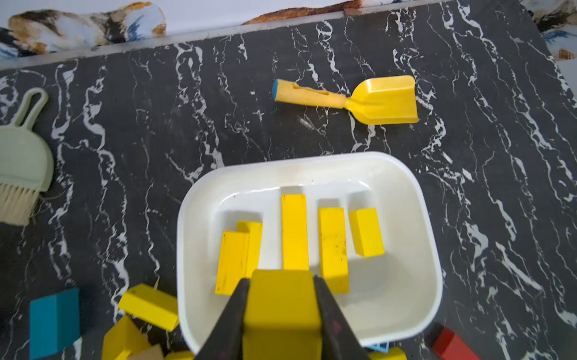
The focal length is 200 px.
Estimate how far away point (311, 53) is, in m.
0.306
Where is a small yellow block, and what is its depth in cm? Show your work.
Pixel: (365, 228)
Opposite edges: (353, 235), (379, 230)
Size in pixels = sqrt((379 - 353)^2 + (235 - 230)^2) = 26 px
Physical size ≈ 3.0 cm
Distance from the camera = focal length * physical size / size in pixels = 200 * 3.0 / 26 = 23.1 cm
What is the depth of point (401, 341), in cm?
23.7
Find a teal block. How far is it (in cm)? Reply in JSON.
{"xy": [55, 316], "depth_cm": 20.0}
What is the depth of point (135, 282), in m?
0.233
